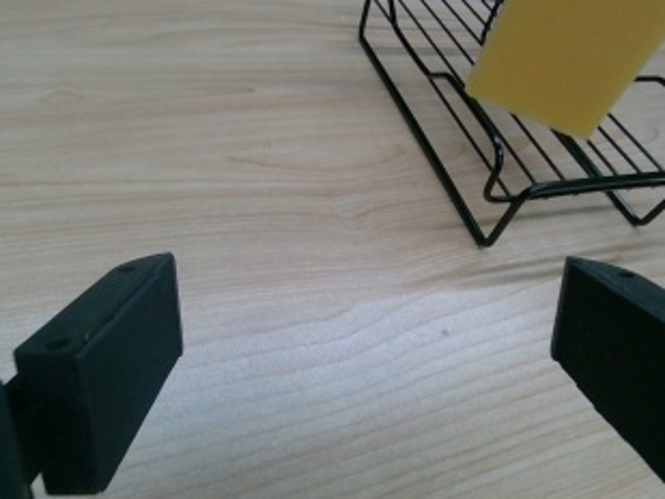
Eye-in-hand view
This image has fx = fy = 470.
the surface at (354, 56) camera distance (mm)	320
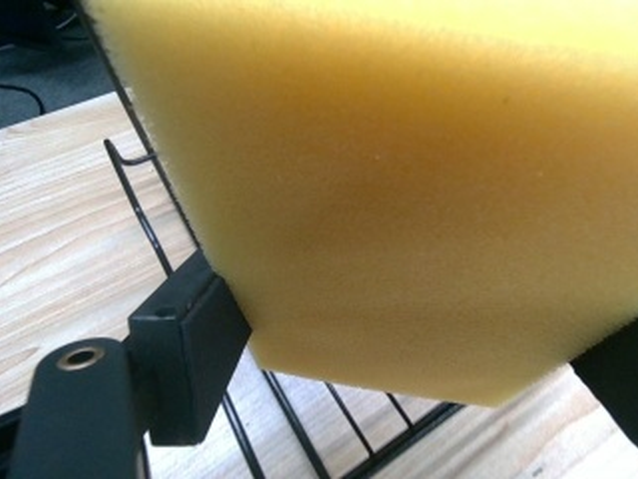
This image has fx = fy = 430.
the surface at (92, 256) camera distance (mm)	249
